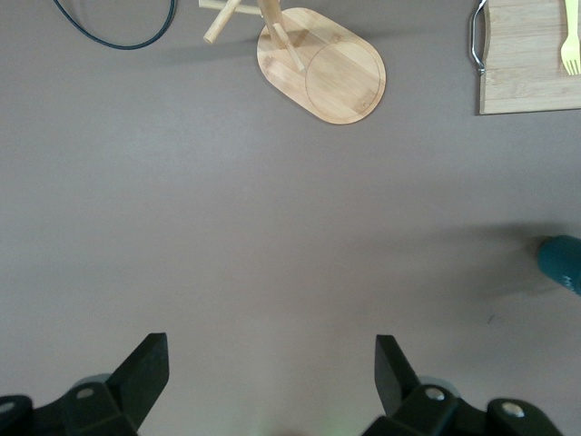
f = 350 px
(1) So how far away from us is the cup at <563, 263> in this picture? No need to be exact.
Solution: 51 cm
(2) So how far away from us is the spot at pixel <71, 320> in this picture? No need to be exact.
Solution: 68 cm
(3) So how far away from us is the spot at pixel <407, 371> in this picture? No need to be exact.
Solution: 12 cm
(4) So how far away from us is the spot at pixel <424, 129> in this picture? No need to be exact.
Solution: 58 cm
